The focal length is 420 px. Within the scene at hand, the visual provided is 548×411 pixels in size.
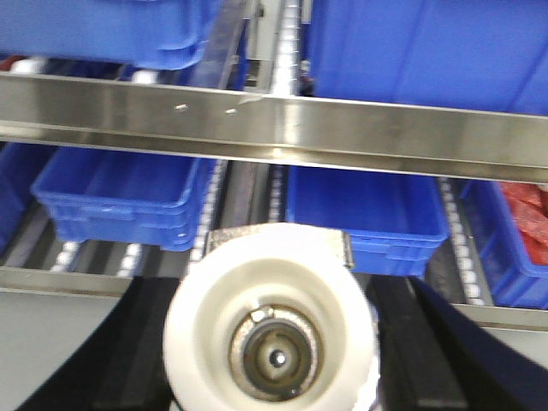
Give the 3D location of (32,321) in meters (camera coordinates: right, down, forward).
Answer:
(-0.706, 0.383, 1.253)

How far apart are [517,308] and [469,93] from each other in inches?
26.78

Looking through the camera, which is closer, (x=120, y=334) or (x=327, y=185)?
(x=120, y=334)

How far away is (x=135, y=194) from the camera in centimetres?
104.3

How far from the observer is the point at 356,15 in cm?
43.9

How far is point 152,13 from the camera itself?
1.528 feet

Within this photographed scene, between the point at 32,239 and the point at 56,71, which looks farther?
the point at 32,239

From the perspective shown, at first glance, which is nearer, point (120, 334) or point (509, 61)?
point (120, 334)

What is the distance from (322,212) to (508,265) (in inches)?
16.03

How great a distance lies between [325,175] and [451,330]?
41.56 inches

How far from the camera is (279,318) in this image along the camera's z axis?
0.103 m

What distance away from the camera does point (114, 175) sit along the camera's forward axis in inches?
41.47

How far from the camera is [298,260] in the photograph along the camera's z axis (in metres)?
0.105

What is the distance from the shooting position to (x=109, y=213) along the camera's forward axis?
0.910 meters

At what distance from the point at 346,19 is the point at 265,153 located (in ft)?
0.599

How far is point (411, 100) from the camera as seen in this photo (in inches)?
19.60

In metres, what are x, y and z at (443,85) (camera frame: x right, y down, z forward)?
(0.191, -0.119, 0.478)

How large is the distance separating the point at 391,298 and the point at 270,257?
0.100ft

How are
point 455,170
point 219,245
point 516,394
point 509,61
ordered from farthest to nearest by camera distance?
1. point 455,170
2. point 509,61
3. point 219,245
4. point 516,394

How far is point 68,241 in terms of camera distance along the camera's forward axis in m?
1.027

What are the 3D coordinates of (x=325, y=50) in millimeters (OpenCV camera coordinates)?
(57, -154, 464)

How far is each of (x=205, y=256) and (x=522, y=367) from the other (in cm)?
6.9

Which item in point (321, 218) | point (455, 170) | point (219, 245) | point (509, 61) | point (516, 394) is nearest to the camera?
point (516, 394)
